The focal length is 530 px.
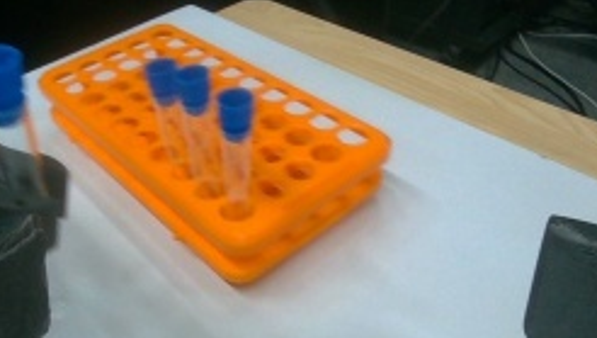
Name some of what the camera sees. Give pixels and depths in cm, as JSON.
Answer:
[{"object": "held tube", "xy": [8, 120], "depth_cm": 14.6}]

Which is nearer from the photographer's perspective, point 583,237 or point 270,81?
point 583,237

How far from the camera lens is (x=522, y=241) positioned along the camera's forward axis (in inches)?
12.58

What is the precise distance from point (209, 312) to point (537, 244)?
0.628 feet

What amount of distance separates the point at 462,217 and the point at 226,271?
15.1 cm

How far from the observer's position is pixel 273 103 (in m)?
0.347

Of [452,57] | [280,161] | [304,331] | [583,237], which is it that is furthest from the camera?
[452,57]

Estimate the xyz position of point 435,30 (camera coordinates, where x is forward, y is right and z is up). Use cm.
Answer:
(156.0, 37.3, 38.2)

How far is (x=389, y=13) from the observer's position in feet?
5.143

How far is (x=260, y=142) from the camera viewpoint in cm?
31.5

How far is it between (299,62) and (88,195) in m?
0.229

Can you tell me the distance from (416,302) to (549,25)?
6.140ft

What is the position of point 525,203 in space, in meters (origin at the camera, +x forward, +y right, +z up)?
(0.345, 0.139, -0.022)

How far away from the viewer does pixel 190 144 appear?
0.257 metres

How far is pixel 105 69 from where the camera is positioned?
390 millimetres

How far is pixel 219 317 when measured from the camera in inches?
10.82

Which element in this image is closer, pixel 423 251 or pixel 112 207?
pixel 423 251

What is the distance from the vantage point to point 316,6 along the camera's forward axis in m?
1.571
